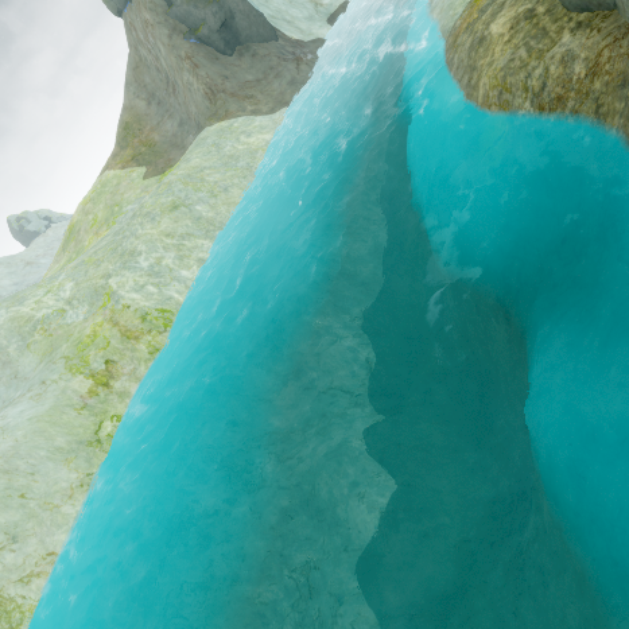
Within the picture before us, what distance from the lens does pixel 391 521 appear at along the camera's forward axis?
1505 cm

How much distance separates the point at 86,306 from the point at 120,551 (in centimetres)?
1339

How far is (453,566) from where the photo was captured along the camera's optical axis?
13834 millimetres

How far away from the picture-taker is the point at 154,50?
37.2 metres

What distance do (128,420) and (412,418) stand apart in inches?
501

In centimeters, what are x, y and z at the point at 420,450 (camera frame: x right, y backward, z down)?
(419, -1722, 521)

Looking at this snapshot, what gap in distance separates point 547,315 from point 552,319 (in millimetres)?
399

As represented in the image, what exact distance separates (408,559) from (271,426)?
24.8 ft

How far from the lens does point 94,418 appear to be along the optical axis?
2100 cm

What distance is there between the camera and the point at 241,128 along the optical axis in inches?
1238

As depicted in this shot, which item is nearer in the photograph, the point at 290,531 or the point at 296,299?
the point at 290,531

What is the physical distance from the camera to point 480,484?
1635 cm

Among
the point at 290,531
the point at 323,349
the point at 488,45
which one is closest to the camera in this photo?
the point at 488,45

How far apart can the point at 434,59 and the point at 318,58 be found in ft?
64.9

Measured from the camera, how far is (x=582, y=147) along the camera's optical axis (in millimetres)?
9000

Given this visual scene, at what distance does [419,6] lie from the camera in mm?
22042

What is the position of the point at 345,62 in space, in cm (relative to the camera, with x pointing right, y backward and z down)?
(260, -3395, -2112)

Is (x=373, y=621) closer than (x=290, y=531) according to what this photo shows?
Yes

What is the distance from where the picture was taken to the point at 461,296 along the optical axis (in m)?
15.9

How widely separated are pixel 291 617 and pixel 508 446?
9275mm

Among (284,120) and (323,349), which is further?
(284,120)

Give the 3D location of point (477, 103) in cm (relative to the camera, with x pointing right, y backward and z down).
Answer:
(492, -1213, -639)

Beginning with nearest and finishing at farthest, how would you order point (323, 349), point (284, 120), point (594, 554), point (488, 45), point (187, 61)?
1. point (594, 554)
2. point (488, 45)
3. point (323, 349)
4. point (284, 120)
5. point (187, 61)
